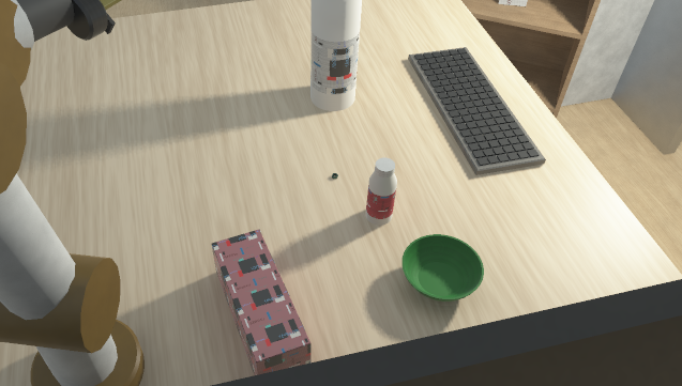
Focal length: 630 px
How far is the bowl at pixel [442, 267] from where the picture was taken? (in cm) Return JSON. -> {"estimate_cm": 96.7}
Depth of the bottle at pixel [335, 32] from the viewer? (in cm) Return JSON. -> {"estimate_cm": 109.6}
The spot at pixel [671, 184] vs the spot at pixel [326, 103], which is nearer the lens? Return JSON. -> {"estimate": "spot at pixel [326, 103]"}
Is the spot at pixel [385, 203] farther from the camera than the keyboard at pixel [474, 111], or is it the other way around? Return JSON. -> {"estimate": "keyboard at pixel [474, 111]"}
